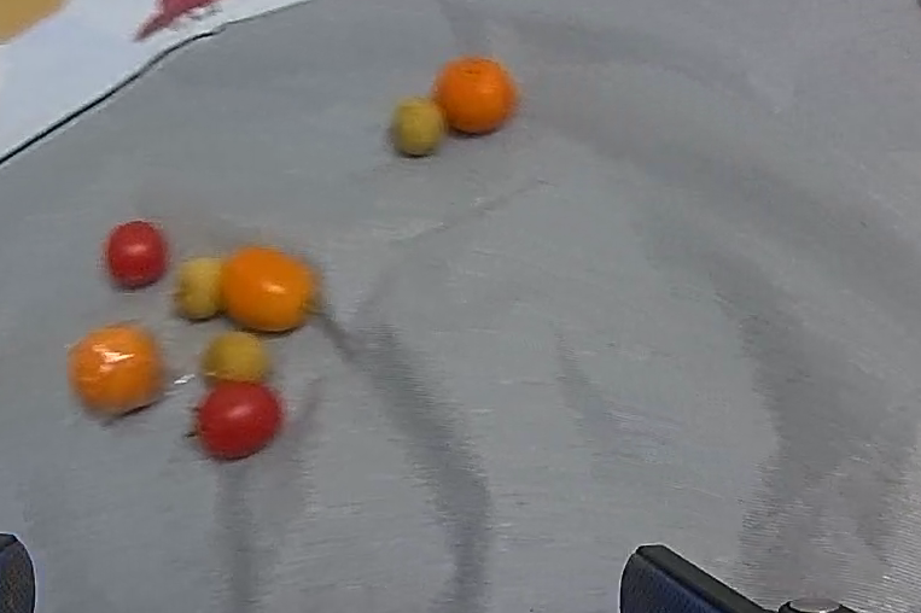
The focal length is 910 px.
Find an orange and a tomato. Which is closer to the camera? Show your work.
Orange: pixel (473, 94), depth ≈ 41.2 cm
Tomato: pixel (239, 416), depth ≈ 35.0 cm
Depths: 35.0 < 41.2
Closer to the camera: tomato
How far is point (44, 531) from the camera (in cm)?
36.7
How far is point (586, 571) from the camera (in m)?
0.290
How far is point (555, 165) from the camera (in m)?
0.393
